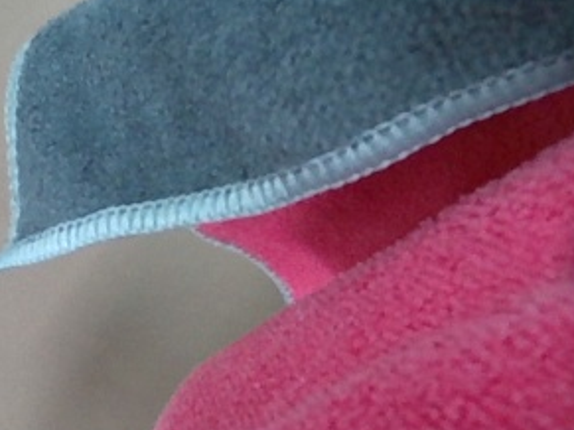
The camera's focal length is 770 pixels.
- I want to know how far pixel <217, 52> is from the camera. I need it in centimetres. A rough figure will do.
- I'd estimate 14 cm.
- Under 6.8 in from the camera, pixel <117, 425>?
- no
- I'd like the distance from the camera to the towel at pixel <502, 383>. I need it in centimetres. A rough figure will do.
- I'd say 10 cm.
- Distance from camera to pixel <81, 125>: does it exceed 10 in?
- no
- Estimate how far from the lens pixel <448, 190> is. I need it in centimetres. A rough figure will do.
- About 19 cm.
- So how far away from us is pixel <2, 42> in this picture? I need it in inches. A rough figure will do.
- Depth: 16 in.
